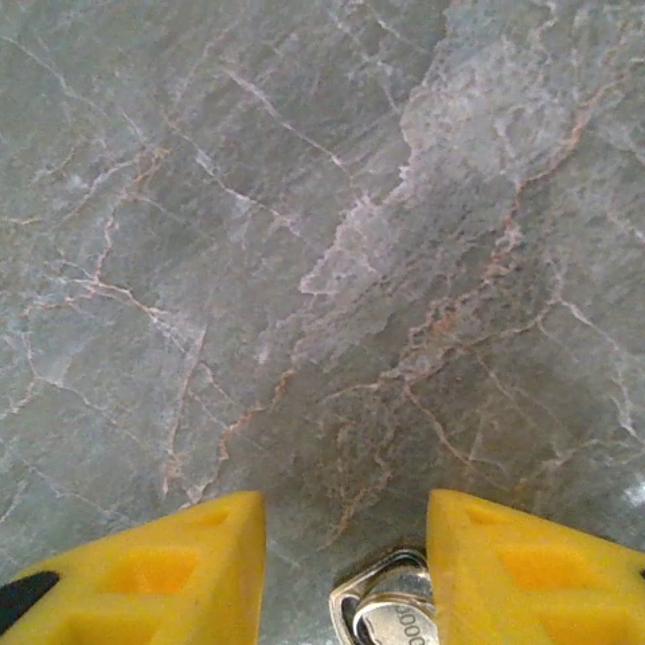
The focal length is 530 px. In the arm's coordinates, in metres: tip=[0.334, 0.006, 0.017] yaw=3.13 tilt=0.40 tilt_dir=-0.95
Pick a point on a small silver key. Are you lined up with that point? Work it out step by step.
Small silver key: at (383, 621)
Where the gripper would land: (352, 505)
Gap right in the picture: about 0.006 m
Gap up in the picture: about -0.023 m
Picture right, in the arm's axes = (cos(yaw), sin(yaw)) = (cos(3.13), sin(3.13)) = (-1.000, 0.012)
Picture up, in the arm's axes = (-sin(yaw), cos(yaw)) = (-0.012, -1.000)
Move = gap right * picture right + gap up * picture up = 0.006 * (-1.000, 0.012) + (-0.023) * (-0.012, -1.000) = (-0.006, 0.023) m
New position = tip + move = (0.334, 0.006) + (-0.006, 0.023) = (0.328, 0.029) m
Length of the move = sqrt((-0.006)^2 + 0.023^2) = 0.024 m
Lined up (within 0.02 m)? 0.024 >= 0.02, so no
